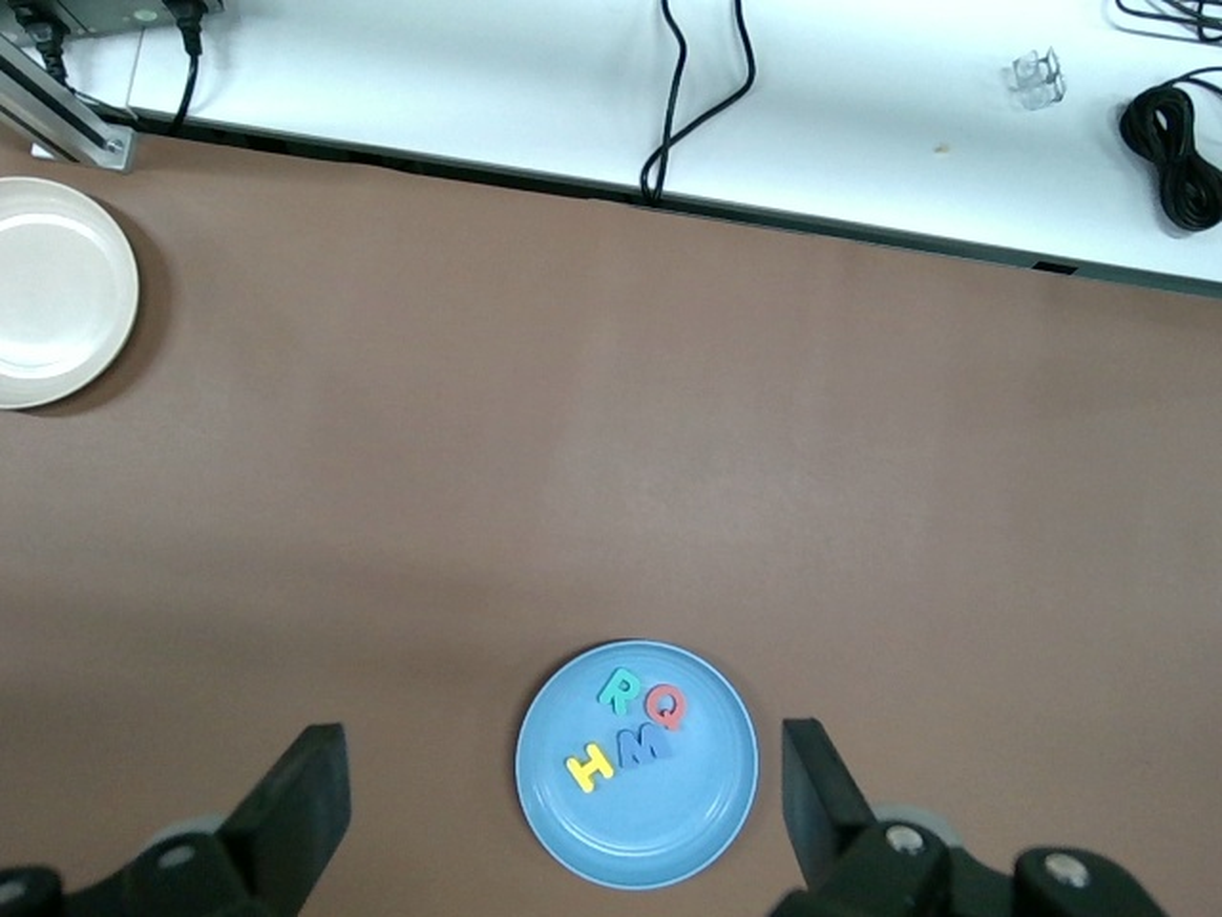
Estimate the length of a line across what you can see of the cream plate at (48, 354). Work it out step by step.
Physical size ≈ 17.8 cm
Opposite edges: (70, 188), (70, 394)
Size in the image = 394 - 188 = 206 px
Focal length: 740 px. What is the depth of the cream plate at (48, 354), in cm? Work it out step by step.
Distance from the camera = focal length · physical size / size in the image = 740 · 17.8 / 206 = 63.9 cm
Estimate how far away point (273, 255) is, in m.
0.650
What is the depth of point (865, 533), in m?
0.647
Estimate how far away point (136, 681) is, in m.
0.611
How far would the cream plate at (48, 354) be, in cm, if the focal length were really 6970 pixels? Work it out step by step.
Distance from the camera = focal length · physical size / size in the image = 6970 · 17.8 / 206 = 602.3 cm
